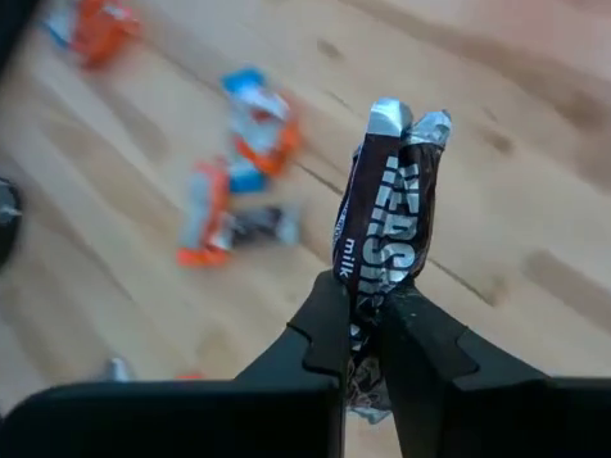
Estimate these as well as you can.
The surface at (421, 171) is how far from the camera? 99 mm
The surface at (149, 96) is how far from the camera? 390 mm
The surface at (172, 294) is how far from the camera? 344 mm
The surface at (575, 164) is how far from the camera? 223 mm
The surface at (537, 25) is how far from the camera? 242 mm
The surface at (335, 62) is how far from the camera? 305 mm
